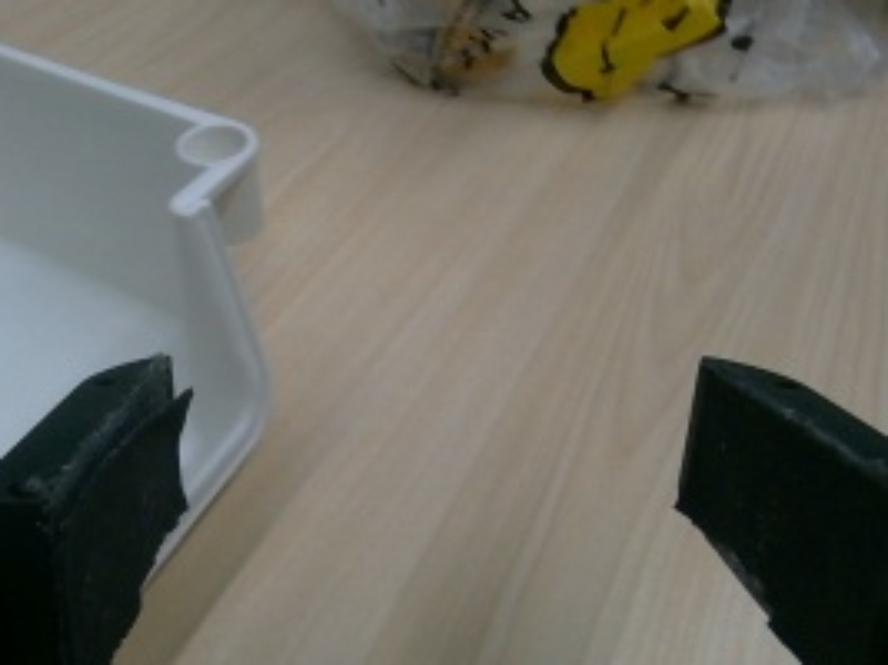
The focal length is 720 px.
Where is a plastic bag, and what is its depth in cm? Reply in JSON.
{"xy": [537, 28], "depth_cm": 30.0}
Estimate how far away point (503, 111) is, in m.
0.328
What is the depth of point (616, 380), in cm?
22.9
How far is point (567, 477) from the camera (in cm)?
20.6
